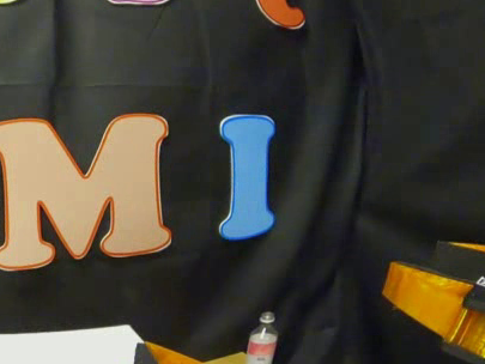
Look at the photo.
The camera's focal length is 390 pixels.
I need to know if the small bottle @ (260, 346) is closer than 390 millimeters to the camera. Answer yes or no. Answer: no
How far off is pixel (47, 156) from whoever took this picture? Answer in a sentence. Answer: I'd estimate 597 millimeters.
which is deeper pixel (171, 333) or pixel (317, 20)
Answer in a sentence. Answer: My answer is pixel (317, 20).
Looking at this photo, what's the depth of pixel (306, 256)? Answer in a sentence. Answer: Pixel (306, 256) sits about 936 millimeters away.
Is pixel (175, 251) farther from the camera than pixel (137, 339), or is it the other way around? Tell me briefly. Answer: Farther: pixel (175, 251)
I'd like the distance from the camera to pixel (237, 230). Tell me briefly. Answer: 809 millimeters from the camera.
